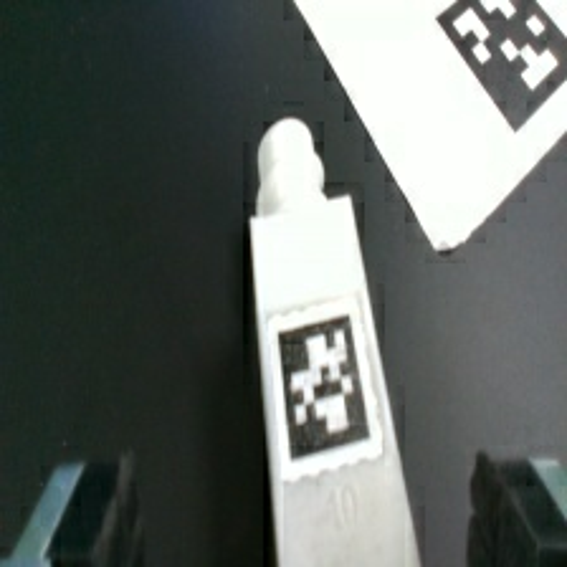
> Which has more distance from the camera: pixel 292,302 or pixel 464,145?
Pixel 464,145.
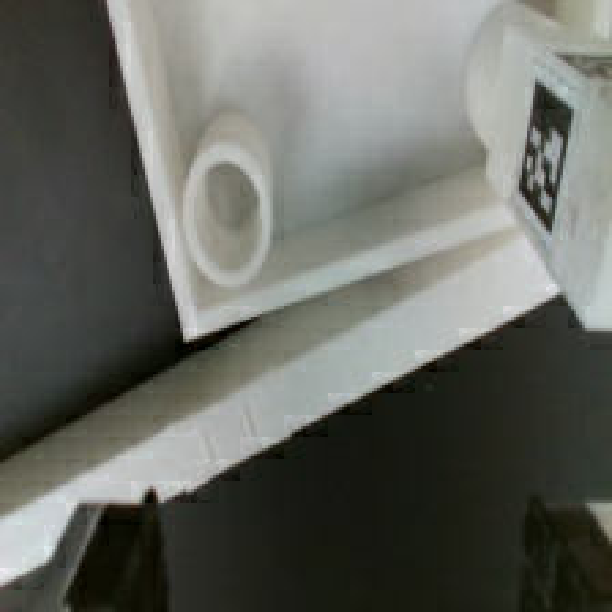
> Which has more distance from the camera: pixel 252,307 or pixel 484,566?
Pixel 484,566.
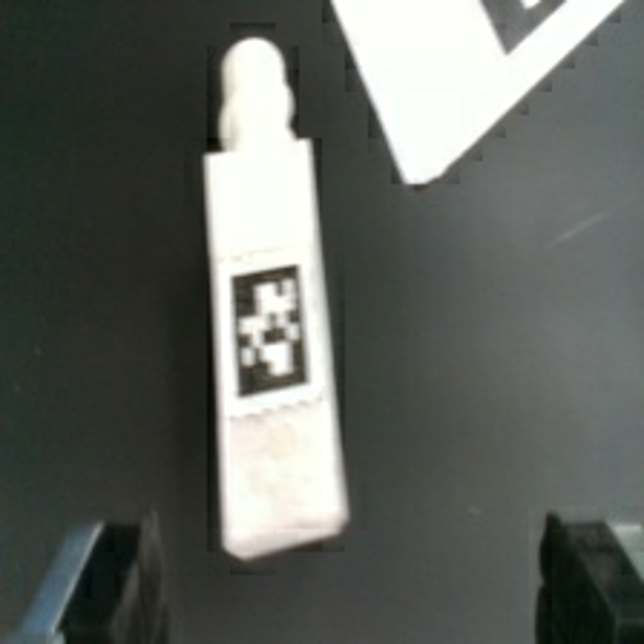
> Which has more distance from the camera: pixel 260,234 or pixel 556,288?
Pixel 556,288.
